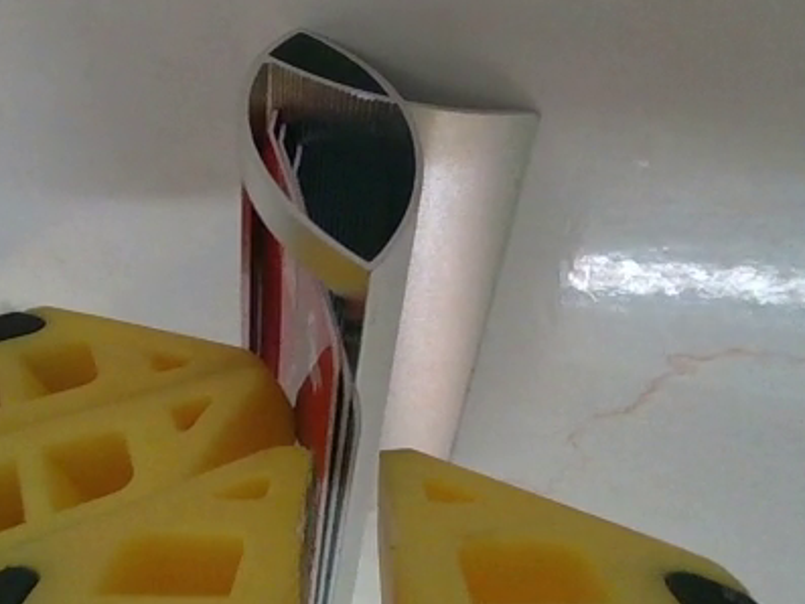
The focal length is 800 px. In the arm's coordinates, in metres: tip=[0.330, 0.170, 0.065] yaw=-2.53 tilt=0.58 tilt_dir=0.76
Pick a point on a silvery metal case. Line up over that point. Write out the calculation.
Silvery metal case: pixel (374, 238)
Going straight down, the gripper lands at: (520, 267)
Offset right in the image ~ -0.009 m
Offset up in the image ~ 0.021 m
Image right, in the arm's axes = (cos(yaw), sin(yaw)) = (cos(-2.53), sin(-2.53)) = (-0.819, -0.574)
Image up, in the arm's axes = (-sin(yaw), cos(yaw)) = (0.574, -0.819)
Move = offset right * image right + offset up * image up = -0.009 * (-0.819, -0.574) + 0.021 * (0.574, -0.819) = (0.019, -0.012) m
Target = tip + move = (0.330, 0.170) + (0.019, -0.012) = (0.349, 0.158) m
Distance to move = sqrt(0.019**2 + (-0.012)**2) = 0.022 m
Lined up to begin with (within 0.02 m)? 0.022 >= 0.02, so no
